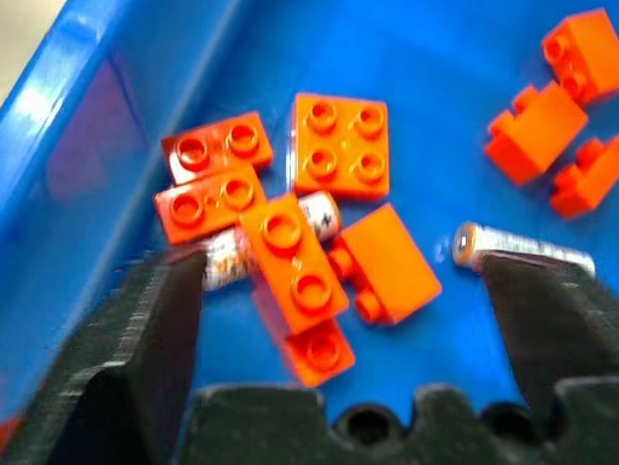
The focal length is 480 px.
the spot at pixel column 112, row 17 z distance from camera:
9.2 cm.
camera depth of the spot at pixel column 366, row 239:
13.7 cm.
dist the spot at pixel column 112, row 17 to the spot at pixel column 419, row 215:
10.5 cm.
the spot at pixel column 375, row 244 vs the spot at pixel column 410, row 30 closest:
The spot at pixel column 375, row 244.
